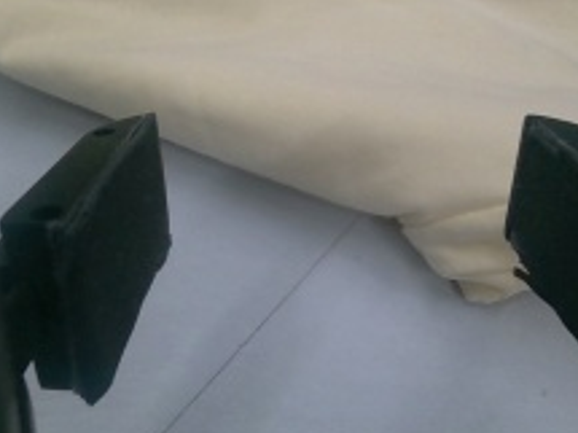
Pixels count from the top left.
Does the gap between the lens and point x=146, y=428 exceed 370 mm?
No.
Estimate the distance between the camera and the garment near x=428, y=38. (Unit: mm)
209 mm.
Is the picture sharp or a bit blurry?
A bit blurry
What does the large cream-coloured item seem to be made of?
Fabric
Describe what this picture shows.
Two dark gripper fingers are held open over a pale surface with a thin line across it, and a cream-coloured piece of cloth lies across the top.
